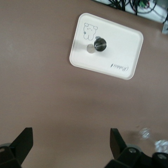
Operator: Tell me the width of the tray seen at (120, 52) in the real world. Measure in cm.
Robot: 31.0
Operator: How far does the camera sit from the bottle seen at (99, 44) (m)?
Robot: 0.467
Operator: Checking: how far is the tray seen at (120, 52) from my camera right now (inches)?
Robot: 23.9
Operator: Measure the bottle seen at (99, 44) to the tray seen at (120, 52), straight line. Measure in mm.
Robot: 183
